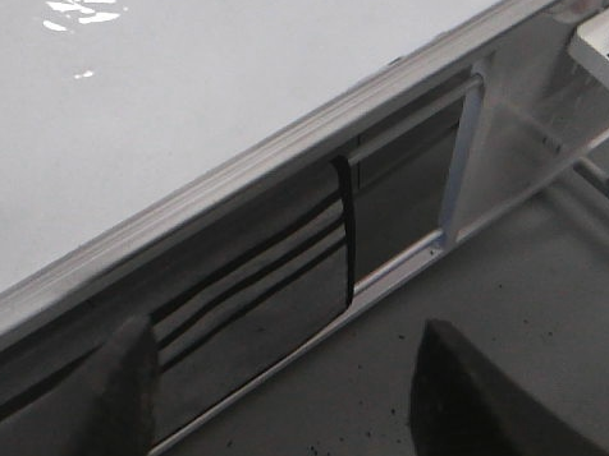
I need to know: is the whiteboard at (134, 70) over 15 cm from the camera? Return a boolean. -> true
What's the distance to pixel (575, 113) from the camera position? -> about 71.6 cm
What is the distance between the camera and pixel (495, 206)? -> about 78.4 cm
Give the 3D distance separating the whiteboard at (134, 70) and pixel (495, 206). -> about 57.5 cm
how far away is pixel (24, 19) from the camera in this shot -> about 27.9 cm
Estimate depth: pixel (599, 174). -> about 119.5 cm
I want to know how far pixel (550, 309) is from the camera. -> about 117.3 cm
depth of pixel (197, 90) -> about 32.5 cm
